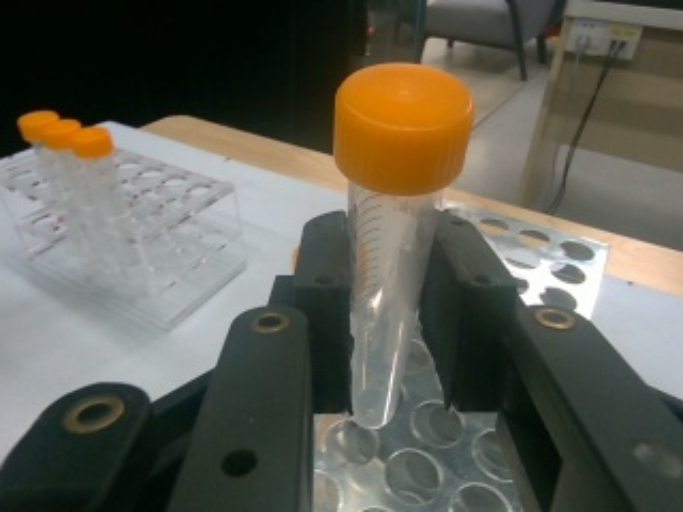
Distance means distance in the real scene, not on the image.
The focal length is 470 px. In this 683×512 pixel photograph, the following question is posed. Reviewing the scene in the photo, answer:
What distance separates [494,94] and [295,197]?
2752mm

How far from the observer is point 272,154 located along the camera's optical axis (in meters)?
0.563

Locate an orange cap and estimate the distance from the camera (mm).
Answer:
[404,135], 58 mm

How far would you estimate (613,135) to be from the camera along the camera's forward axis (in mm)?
1307

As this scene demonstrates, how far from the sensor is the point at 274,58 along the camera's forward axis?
1.346 meters

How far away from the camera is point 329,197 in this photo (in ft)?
1.451

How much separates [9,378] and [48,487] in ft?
0.935

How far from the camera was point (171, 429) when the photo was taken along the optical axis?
0.215 ft

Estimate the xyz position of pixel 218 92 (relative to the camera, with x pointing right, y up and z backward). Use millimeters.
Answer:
(-341, 456, -1300)

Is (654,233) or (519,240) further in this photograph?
(654,233)

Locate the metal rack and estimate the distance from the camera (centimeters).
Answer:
[541,257], 24.9 centimeters

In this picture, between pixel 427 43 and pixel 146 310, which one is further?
pixel 427 43

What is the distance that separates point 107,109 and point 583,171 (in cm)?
179.9

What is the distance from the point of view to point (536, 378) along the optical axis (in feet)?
0.212

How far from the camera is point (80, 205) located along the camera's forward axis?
0.293 m

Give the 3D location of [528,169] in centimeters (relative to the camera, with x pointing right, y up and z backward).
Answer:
(62.1, 28.8, -152.4)

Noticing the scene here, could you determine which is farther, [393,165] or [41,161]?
[41,161]

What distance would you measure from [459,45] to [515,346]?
4.261m

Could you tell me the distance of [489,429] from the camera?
0.544 ft
